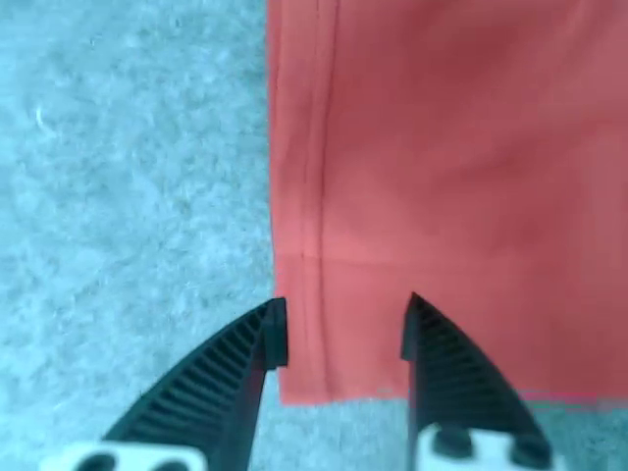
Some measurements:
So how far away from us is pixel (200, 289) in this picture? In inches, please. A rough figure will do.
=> Approx. 7 inches.
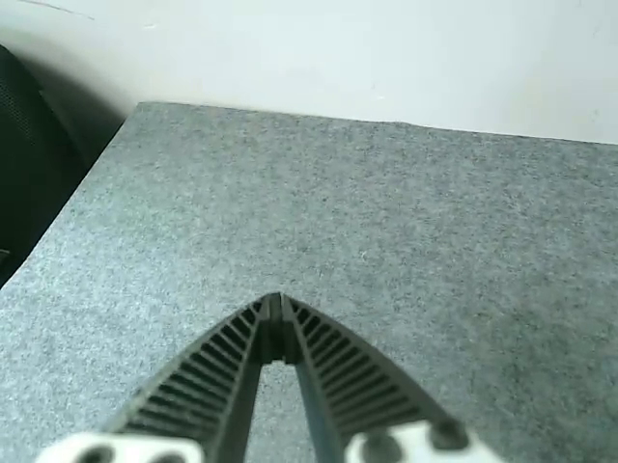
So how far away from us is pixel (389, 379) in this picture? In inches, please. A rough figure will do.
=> Approx. 4 inches.
